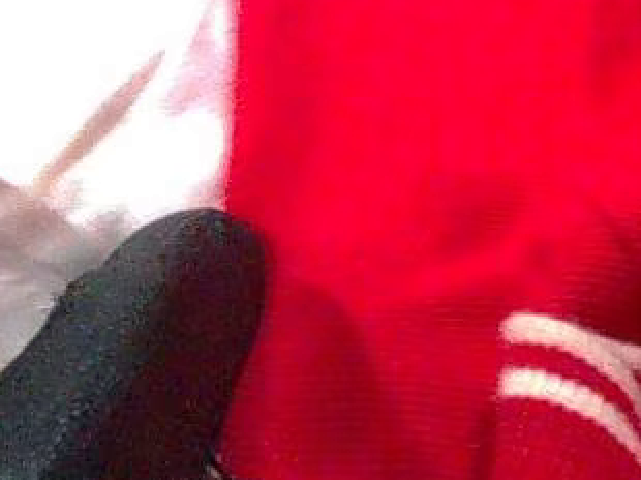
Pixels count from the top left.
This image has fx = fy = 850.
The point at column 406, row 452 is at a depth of 0.098 m.
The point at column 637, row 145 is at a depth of 0.092 m.
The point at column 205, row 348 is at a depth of 0.085 m.
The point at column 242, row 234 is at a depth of 0.097 m.
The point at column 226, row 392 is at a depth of 0.089 m.
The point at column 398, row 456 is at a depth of 0.098 m.
